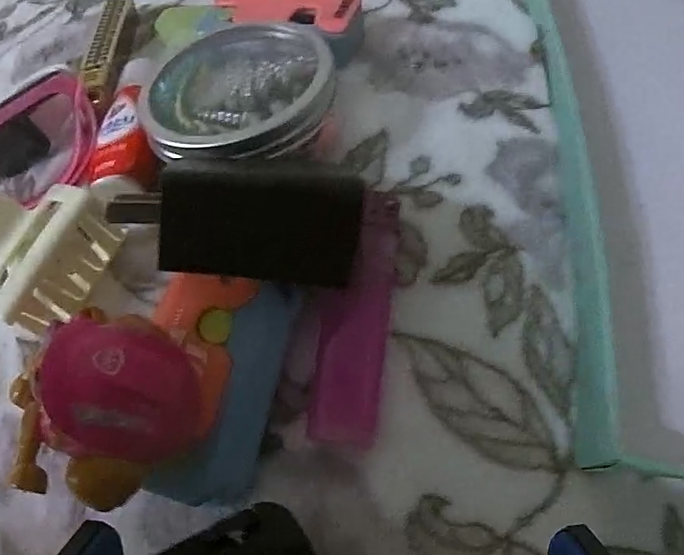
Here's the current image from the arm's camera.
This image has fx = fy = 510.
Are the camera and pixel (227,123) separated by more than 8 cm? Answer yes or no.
yes
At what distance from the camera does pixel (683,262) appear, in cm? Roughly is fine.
I'd say 15 cm.
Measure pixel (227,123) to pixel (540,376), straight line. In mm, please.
Looks like 127 mm.
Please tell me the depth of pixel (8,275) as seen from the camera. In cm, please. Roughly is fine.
Close to 14 cm.
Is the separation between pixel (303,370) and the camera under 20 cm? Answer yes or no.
yes
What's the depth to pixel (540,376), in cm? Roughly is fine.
It's roughly 14 cm from the lens.
